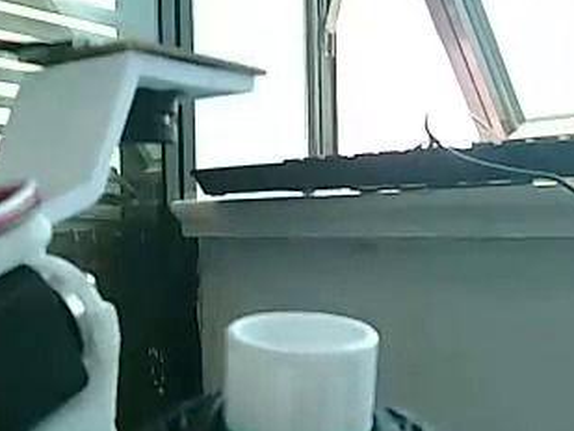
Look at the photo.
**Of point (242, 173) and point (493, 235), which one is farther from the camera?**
Point (242, 173), by depth.

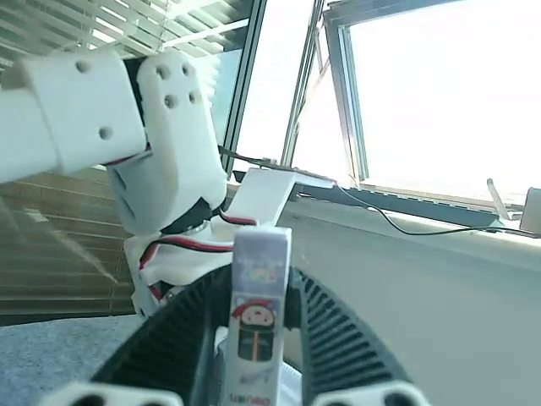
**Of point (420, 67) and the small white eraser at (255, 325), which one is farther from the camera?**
Point (420, 67), by depth.

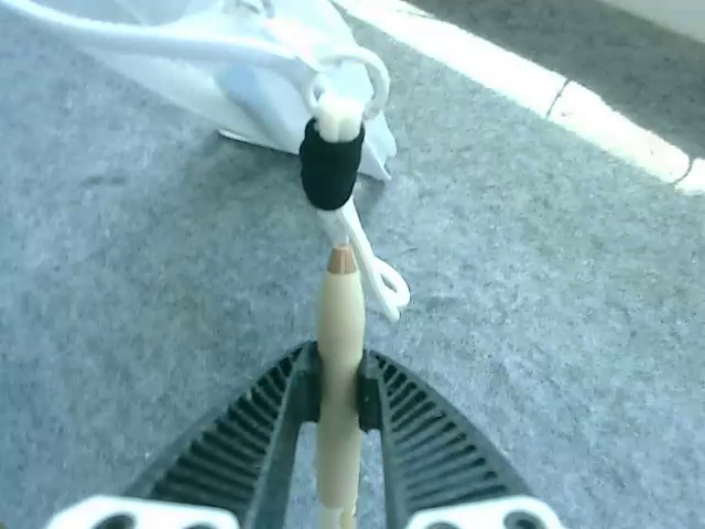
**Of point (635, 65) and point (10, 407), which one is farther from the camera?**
Point (635, 65), by depth.

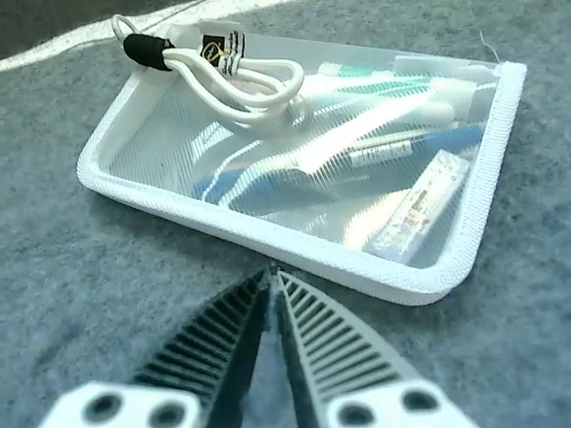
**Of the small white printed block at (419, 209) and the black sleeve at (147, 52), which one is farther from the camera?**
The black sleeve, by depth.

